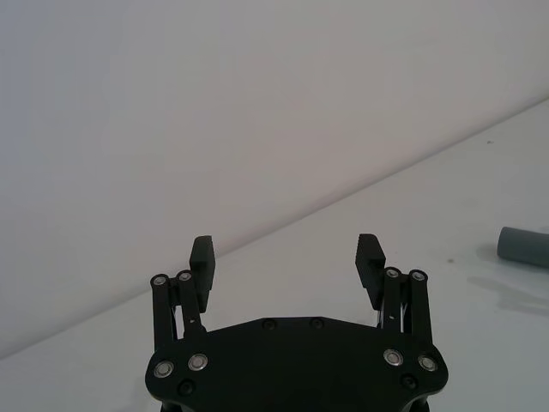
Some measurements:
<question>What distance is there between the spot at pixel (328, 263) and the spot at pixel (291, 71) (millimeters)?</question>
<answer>Just about 215 millimeters.</answer>
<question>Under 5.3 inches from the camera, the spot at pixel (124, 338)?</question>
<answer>Nope.</answer>
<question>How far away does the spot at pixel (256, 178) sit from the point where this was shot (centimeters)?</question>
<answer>I'd estimate 40.4 centimeters.</answer>
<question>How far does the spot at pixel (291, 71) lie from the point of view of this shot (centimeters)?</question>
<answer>About 37.0 centimeters from the camera.</answer>
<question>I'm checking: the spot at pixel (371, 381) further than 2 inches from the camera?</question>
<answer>Yep.</answer>
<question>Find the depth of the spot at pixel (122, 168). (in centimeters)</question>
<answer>The depth is 32.7 centimeters.</answer>
